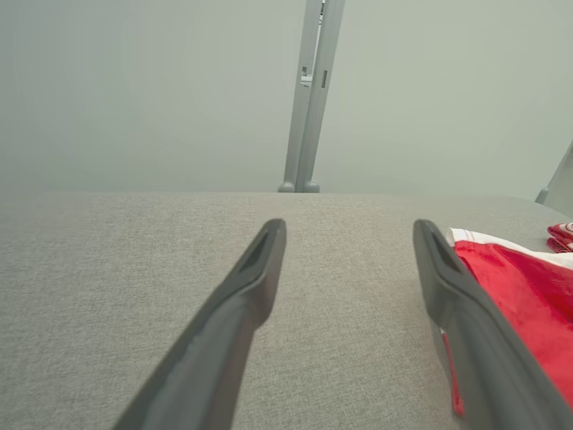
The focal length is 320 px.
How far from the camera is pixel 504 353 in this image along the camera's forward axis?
58 millimetres

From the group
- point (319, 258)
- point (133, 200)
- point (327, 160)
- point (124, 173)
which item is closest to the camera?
point (319, 258)

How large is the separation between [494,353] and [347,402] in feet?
0.550

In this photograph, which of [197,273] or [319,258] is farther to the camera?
[319,258]

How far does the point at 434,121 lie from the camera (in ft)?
2.592

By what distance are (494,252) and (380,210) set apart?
20.5 cm

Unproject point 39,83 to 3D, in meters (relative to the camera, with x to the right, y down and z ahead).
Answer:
(-0.406, -0.218, 0.581)

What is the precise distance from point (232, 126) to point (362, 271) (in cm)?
48.8

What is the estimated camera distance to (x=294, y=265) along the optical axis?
305 millimetres

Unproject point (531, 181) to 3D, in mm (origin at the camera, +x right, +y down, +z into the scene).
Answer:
(863, -118, 995)

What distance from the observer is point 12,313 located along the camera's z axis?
0.239 meters

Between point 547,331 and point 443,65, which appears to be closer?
point 547,331

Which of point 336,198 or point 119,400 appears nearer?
point 119,400

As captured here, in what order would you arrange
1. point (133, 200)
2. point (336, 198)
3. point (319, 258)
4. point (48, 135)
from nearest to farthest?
point (319, 258), point (133, 200), point (336, 198), point (48, 135)

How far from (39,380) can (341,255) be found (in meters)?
0.240

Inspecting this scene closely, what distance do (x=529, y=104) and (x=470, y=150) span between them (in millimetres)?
223

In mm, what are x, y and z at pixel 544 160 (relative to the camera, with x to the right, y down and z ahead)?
(881, -190, 956)

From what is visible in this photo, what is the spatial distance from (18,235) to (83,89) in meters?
0.388

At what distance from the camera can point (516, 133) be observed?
0.870 meters

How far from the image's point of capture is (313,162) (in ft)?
2.553

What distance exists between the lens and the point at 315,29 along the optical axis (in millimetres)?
625

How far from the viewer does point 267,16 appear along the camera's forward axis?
0.598 meters

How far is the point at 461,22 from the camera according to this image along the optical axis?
26.57 inches
